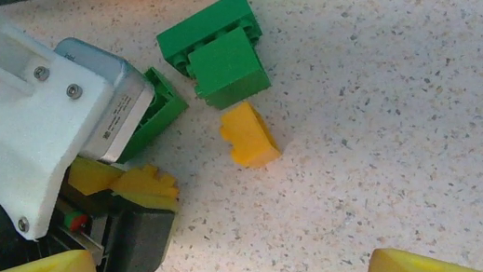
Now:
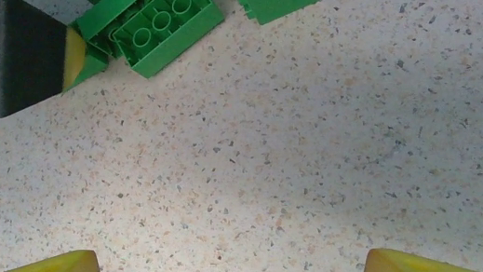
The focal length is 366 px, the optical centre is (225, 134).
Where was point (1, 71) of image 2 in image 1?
moved
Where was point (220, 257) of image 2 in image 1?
out of view
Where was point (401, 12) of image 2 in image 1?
[341, 95]
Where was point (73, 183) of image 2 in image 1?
hidden
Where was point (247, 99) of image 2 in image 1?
[214, 179]
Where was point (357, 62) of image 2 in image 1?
[308, 142]
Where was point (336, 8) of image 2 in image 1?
[286, 93]
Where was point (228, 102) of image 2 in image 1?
[198, 183]
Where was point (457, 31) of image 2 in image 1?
[388, 111]
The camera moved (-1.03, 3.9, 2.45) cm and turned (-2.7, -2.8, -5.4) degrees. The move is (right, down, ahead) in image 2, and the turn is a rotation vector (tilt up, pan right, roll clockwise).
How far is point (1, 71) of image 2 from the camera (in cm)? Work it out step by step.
Match in image 1: it moved, so can't triangulate
Estimated depth ≈ 17.1 cm
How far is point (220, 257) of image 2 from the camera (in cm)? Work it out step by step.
Match in image 1: out of view, so can't triangulate
Estimated depth ≈ 20.3 cm
